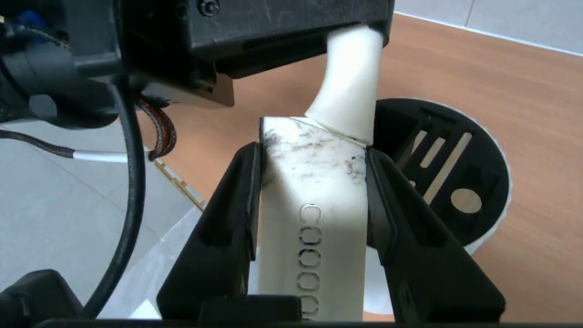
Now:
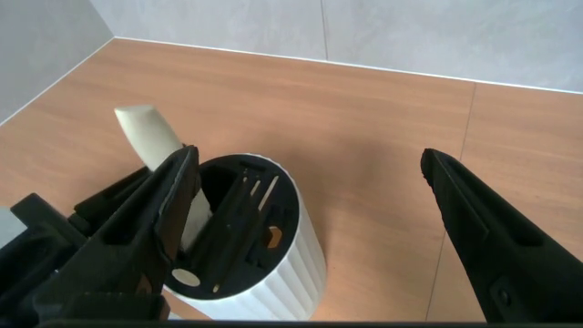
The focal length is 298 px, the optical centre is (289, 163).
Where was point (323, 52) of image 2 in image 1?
[465, 17]
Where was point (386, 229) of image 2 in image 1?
[524, 227]
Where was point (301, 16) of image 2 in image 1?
out of view
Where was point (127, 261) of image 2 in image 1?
on the gripper
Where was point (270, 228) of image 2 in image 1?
[450, 190]
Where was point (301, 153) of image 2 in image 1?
hidden
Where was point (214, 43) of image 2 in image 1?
out of view
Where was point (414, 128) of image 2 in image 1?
[573, 121]
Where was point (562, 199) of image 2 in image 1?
out of view
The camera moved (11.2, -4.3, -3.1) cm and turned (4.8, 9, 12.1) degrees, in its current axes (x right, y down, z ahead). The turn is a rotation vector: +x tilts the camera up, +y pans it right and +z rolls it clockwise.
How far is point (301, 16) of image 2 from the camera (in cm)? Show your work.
Match in image 1: out of view, so can't triangulate
Depth ≈ 64.1 cm
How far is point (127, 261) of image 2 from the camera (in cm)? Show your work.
Match in image 1: it moves with the camera, so can't triangulate
Depth ≈ 7.4 cm
